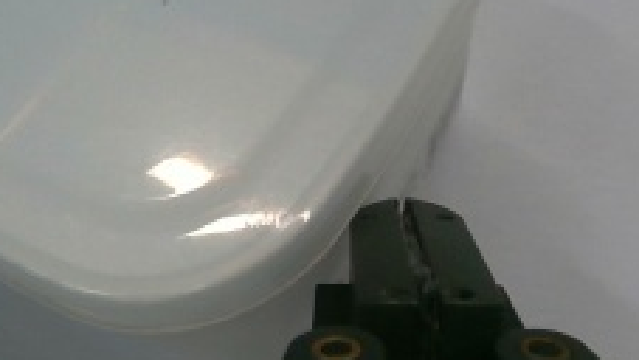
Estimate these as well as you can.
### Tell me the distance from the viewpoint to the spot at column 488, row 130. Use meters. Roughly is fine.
0.17 meters or so.

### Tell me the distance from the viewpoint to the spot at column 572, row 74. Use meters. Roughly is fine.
0.18 meters or so.

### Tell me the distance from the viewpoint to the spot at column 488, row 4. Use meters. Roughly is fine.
0.19 meters or so.

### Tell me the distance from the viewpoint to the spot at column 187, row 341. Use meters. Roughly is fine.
0.14 meters or so.

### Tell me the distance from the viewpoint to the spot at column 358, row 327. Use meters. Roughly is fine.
0.08 meters or so.

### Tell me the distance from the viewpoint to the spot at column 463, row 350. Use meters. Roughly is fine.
0.08 meters or so.

